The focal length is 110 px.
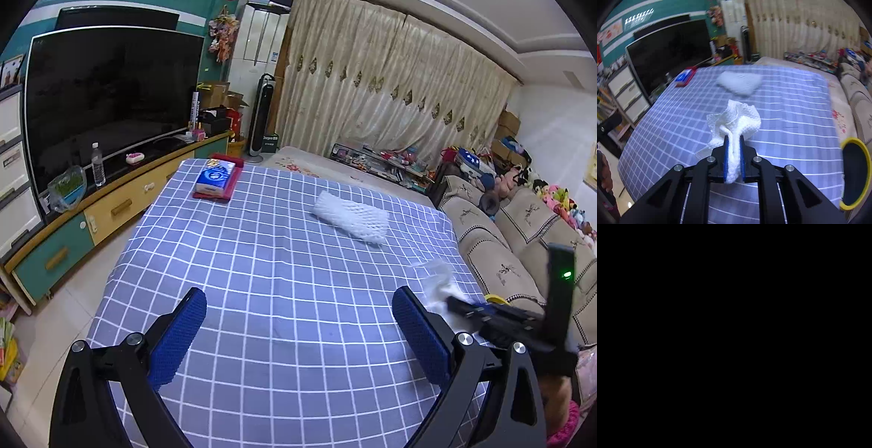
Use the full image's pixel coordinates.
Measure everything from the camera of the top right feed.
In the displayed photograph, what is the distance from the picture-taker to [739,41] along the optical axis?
1.98m

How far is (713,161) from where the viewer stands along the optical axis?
0.07m

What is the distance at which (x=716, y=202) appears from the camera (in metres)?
0.12

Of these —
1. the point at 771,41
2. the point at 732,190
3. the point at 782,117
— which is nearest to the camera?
the point at 732,190

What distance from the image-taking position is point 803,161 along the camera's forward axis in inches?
5.48

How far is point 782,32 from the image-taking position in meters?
1.75

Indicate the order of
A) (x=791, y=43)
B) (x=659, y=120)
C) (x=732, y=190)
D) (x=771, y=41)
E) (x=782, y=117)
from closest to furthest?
(x=732, y=190)
(x=782, y=117)
(x=659, y=120)
(x=791, y=43)
(x=771, y=41)

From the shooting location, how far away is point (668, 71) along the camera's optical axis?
1.27m

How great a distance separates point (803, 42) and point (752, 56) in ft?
4.43

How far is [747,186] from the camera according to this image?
13.2cm

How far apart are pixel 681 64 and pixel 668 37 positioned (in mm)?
521

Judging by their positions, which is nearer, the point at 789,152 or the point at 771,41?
the point at 789,152

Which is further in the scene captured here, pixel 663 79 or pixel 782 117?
pixel 663 79

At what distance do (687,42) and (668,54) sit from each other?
0.39 m

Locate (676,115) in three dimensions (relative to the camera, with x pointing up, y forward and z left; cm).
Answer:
(-0.9, 27.1, 16.0)

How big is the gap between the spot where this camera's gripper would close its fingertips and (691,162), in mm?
106

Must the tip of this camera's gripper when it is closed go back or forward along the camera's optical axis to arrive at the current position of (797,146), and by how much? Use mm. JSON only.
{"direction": "forward", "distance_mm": 33}

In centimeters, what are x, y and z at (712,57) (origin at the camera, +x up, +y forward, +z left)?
(103.8, 178.1, 39.2)

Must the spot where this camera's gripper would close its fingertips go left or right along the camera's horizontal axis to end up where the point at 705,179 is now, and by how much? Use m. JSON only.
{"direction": "left", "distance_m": 0.017}

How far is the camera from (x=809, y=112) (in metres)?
0.21

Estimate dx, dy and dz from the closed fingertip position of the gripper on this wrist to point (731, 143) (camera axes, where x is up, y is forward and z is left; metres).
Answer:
(0.004, -0.017, 0.003)

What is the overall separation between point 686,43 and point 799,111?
180.7 cm

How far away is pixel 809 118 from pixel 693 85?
400mm

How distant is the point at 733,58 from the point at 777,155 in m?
2.17

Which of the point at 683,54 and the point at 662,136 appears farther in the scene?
the point at 683,54

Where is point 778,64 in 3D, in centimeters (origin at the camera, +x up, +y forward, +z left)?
(93.6, 177.5, -87.3)

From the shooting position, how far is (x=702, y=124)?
0.23 meters
